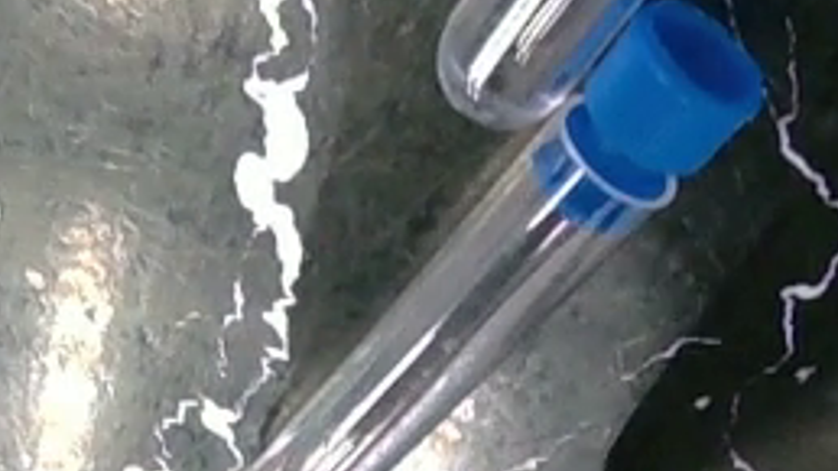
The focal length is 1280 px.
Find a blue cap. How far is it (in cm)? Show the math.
Pixel: (670, 95)
Edges: (591, 174), (727, 30)
Apparent size = sqrt((727 - 591)**2 + (174 - 30)**2) = 198 px
Real size ~ 1.6 cm
Depth = focal length * real size / apparent size = 1280 * 1.6 / 198 = 10.3 cm
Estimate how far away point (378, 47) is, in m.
0.122
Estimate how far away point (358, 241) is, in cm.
13.8
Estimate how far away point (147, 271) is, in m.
0.149
